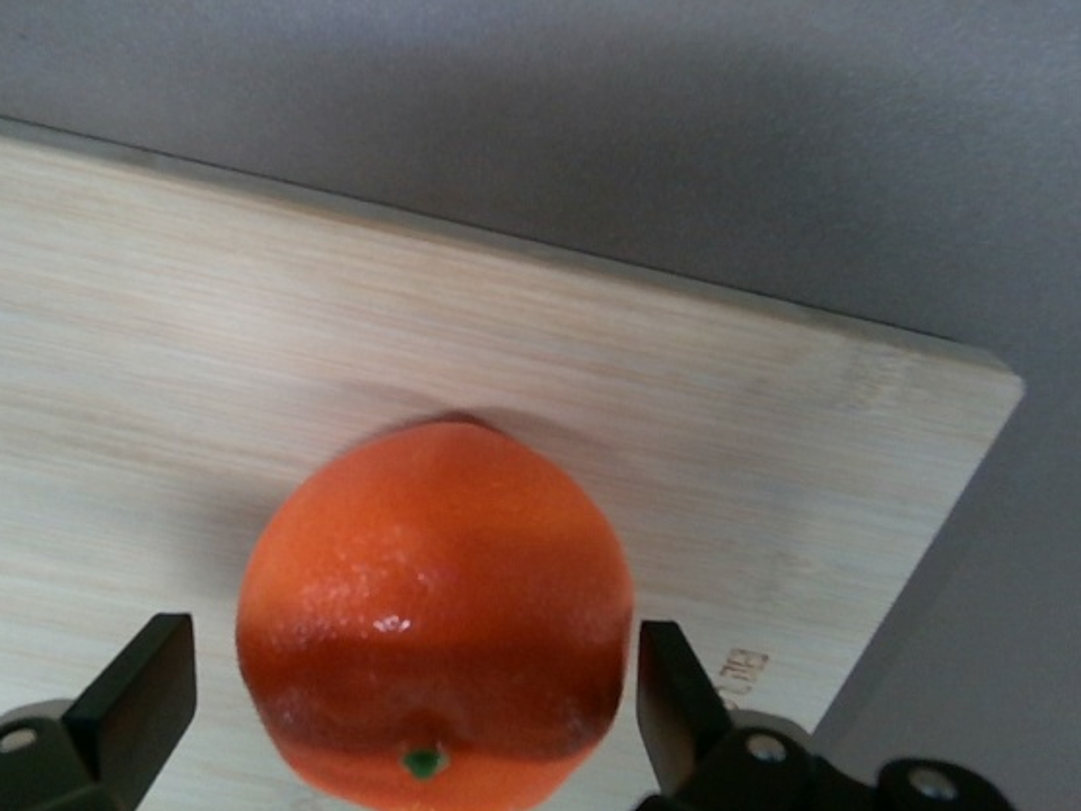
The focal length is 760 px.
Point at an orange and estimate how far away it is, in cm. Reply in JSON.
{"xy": [436, 623], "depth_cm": 12.1}
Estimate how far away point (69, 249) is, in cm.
15.0
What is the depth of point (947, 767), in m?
0.098
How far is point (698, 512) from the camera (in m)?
0.170
